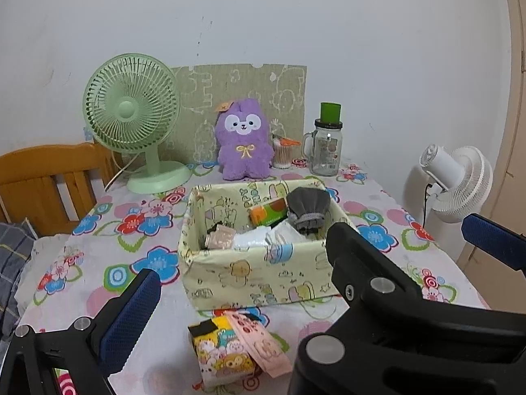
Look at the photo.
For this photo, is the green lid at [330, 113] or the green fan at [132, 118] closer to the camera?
The green fan
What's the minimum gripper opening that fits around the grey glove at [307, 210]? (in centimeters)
About 5.3 cm
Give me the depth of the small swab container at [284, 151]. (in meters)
About 0.665 m
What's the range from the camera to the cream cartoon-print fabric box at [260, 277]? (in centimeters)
About 25.7 cm
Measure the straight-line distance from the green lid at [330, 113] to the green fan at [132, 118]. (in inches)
About 18.0 in
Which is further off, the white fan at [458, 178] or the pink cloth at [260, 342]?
The white fan
